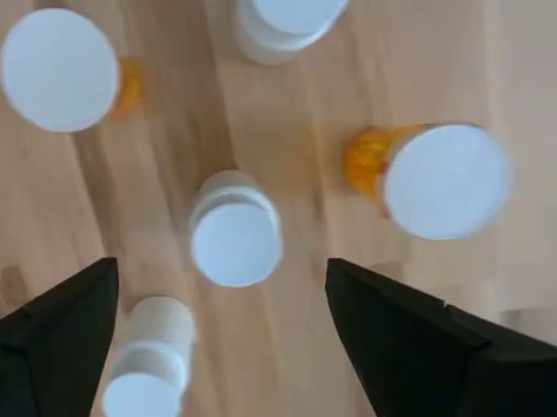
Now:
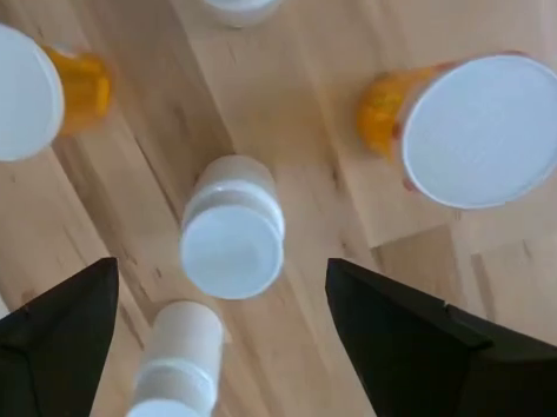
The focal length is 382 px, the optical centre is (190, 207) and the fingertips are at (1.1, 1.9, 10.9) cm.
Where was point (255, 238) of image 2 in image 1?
[262, 236]
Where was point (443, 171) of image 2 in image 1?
[415, 205]
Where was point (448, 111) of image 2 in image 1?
[425, 159]
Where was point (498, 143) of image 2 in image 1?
[457, 190]
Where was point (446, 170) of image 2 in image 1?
[418, 204]
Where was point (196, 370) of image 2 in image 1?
[171, 353]
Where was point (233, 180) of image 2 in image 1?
[243, 188]
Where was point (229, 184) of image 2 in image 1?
[240, 190]
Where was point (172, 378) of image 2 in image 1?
[152, 357]
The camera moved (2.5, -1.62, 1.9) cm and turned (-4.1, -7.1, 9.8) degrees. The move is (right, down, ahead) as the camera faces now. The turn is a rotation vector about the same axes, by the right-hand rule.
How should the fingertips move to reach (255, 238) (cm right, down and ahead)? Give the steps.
Same point in image 1: (262, 236)
Lens distortion: small
With the camera's turn undone = (262, 236) rotated by (4.1, 7.1, -9.8) degrees = (314, 192)
Shift in x = 314 − 255 = 59 px
Pixels from centre = 314 − 190 = 124 px
Depth = (focal length × move right − pixels from centre × move ahead) / shift = (382 × 2.5 − 124 × 1.9) / 59 = (955 − 235.6) / 59 = 719.4 / 59 = 12.2 cm
Right of the camera = (x − centre x) × depth / focal length = (255 − 190) × 12.2 / 382 = 2.1 cm
Down from the camera = (y − centre y) × depth / focal length = (238 − 207) × 12.2 / 382 = 1.0 cm
Offset = (right, down, depth) − fingertips = (2.1, 1.0, 12.2) − (1.1, 1.9, 10.9) = (1.0, -0.9, 1.3) cm
Would the fingertips close on that exact spot? no
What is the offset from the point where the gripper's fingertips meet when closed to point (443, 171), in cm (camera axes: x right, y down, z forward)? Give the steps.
Same point in image 1: (415, 205)
Lens distortion: small
With the camera's turn undone = (415, 205) rotated by (4.1, 7.1, -9.8) degrees = (479, 130)
Shift in y = 130 − 171 = -41 px
Pixels from centre = 130 − 207 = -77 px
Depth = (focal length × move down − pixels from centre × move ahead) / shift = (382 × (-1.62) − (-77) × 1.9) / (-41) = (-618.84 − (-146.3)) / (-41) = -472.54 / (-41) = 11.5 cm
Right of the camera = (x − centre x) × depth / focal length = (443 − 190) × 11.5 / 382 = 7.6 cm
Down from the camera = (y − centre y) × depth / focal length = (171 − 207) × 11.5 / 382 = -1.1 cm
Offset = (right, down, depth) − fingertips = (7.6, -1.1, 11.5) − (1.1, 1.9, 10.9) = (6.5, -3.0, 0.6) cm
Would the fingertips close on that exact spot? no
